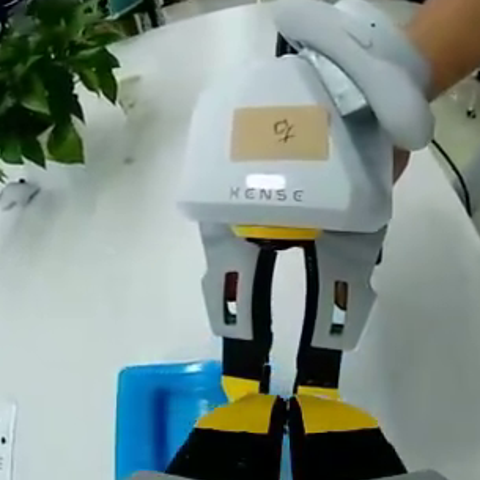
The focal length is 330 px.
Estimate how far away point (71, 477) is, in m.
0.222
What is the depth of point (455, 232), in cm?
34.6
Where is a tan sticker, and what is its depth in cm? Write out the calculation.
Location: (279, 136)
Endpoints: (231, 133), (327, 131)
Size in the image = sqrt((327 - 231)^2 + (133 - 131)^2) = 96 px
True size ≈ 2.5 cm
Depth = focal length * true size / size in the image = 330 * 2.5 / 96 = 8.6 cm
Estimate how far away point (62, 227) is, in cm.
44.9
